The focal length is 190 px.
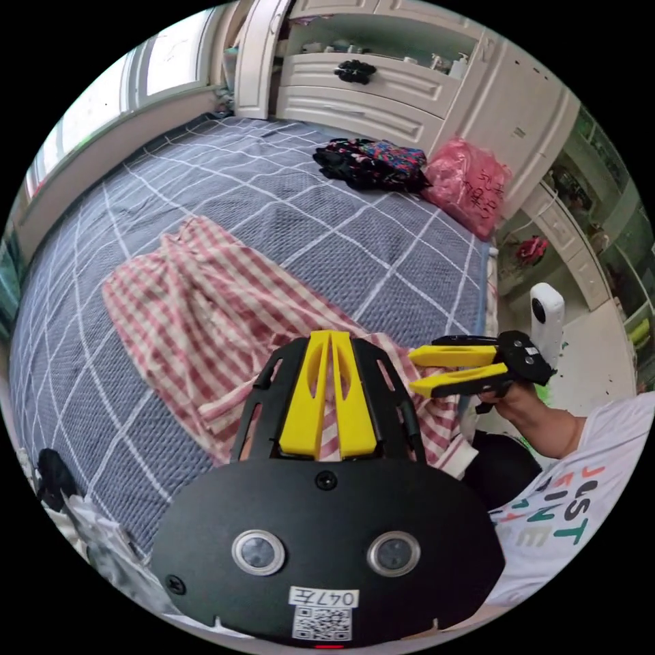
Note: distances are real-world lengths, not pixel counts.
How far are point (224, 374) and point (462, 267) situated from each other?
572mm

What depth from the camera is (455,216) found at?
50.9 centimetres

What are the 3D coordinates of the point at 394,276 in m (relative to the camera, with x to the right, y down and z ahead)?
(0.125, -0.109, 0.351)

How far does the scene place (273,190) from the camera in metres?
0.402

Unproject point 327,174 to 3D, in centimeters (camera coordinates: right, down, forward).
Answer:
(-0.8, -48.6, 47.0)

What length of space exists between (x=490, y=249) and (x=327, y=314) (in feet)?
2.319

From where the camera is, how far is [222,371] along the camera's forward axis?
214mm

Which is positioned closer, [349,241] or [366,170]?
[349,241]

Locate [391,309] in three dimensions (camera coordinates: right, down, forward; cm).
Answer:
(10.5, -3.9, 31.3)

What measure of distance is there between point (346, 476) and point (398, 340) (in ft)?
0.891

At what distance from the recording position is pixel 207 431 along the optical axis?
170 mm

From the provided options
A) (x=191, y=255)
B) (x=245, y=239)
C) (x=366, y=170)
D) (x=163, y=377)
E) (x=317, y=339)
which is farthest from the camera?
(x=366, y=170)

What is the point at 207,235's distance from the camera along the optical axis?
293mm

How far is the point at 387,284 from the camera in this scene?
337 mm

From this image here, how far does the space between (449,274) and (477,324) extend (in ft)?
0.443

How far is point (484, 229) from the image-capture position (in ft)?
1.655

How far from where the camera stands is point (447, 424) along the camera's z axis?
21.8 centimetres

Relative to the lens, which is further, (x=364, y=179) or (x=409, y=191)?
(x=409, y=191)

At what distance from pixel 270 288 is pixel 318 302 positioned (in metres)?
0.077

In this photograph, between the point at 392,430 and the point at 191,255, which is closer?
the point at 392,430

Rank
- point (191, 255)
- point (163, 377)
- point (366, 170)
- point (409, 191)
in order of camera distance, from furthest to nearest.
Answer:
point (409, 191) > point (366, 170) > point (191, 255) > point (163, 377)

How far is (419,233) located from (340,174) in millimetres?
297

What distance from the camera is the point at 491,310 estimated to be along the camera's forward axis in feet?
1.310
